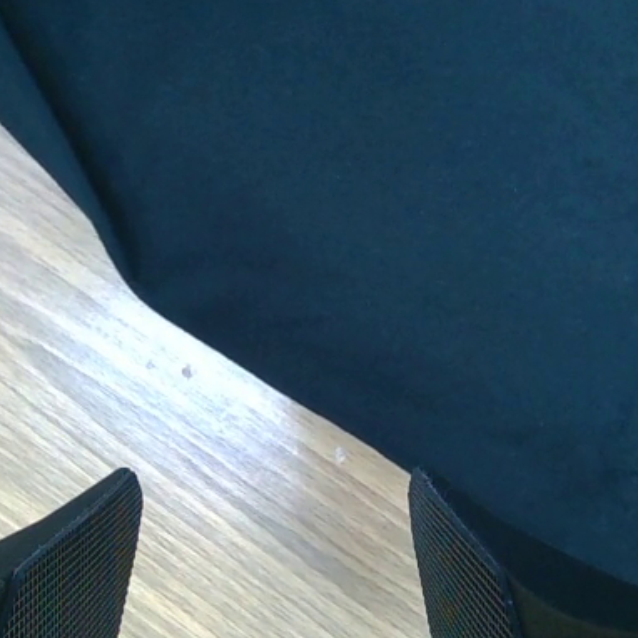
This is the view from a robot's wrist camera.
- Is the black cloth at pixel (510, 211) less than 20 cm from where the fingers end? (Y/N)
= Y
